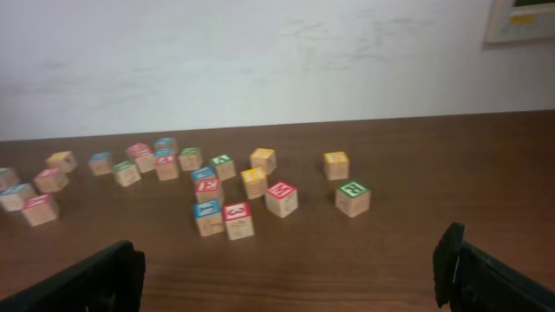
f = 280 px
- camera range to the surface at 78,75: 61.5cm
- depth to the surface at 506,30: 48.4cm
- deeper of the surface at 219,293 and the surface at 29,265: the surface at 29,265
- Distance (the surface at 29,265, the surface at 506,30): 79.1cm
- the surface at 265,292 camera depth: 27.4cm
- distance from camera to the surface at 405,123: 57.4cm
